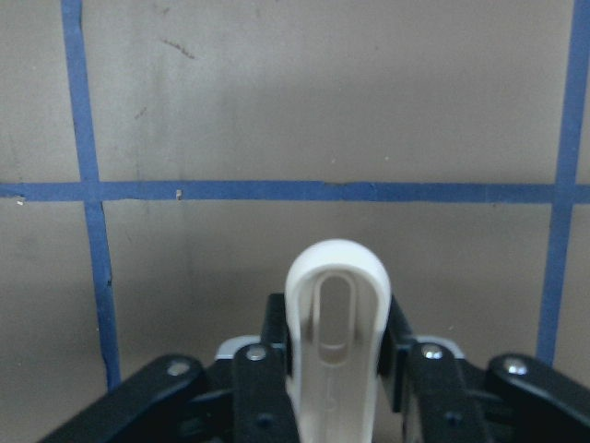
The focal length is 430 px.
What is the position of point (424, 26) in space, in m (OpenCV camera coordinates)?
(0.058, -0.089, 0.196)

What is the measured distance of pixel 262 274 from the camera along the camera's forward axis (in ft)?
0.727

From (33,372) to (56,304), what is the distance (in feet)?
0.147

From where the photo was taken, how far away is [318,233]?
0.709 feet

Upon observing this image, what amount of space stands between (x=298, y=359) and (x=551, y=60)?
17.6 cm

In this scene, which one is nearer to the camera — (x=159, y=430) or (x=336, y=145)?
(x=159, y=430)

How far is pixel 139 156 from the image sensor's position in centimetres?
21.4

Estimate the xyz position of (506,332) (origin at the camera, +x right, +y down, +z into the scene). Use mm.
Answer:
(107, 58, 221)

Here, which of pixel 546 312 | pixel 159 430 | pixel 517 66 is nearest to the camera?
pixel 159 430

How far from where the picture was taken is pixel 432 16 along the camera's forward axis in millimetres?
195

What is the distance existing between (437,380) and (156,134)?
174mm

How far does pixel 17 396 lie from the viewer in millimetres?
242

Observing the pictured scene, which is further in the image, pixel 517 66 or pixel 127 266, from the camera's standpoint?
pixel 127 266

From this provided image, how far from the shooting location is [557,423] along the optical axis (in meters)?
0.092

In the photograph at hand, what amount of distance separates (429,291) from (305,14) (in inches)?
5.83

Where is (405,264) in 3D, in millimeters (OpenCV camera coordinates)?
(54, 23, 217)

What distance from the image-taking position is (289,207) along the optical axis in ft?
0.704

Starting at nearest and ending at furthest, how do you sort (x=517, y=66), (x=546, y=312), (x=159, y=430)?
(x=159, y=430) → (x=517, y=66) → (x=546, y=312)

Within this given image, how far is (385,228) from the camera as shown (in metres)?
0.214

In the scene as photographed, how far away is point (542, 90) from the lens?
0.651 ft

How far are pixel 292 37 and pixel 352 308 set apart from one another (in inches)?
5.14

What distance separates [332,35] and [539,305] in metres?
0.169

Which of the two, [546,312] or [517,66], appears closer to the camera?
[517,66]
